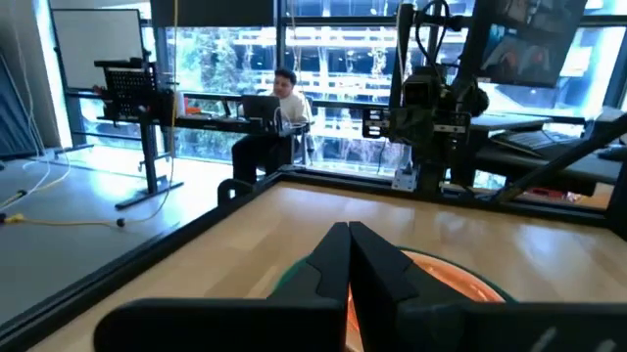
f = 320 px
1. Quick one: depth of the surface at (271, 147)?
About 245.9 centimetres.
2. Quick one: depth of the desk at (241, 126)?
About 212.3 centimetres.
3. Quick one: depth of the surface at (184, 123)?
About 220.6 centimetres.
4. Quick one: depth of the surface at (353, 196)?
About 72.3 centimetres.
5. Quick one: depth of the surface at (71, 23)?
About 352.1 centimetres.
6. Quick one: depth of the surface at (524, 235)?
About 56.9 centimetres.
